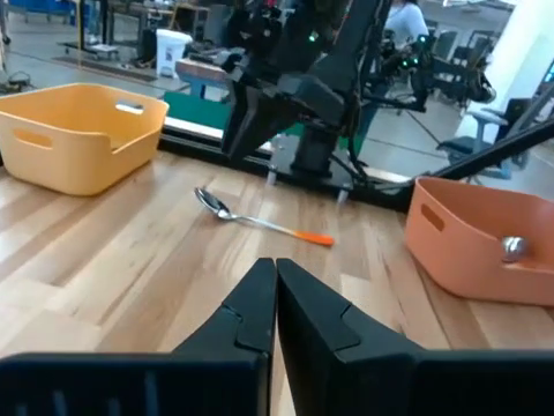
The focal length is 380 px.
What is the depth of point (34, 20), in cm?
523.2
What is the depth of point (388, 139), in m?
4.009
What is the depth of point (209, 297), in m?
0.312
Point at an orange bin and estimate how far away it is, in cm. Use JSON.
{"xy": [72, 146], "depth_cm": 37.4}
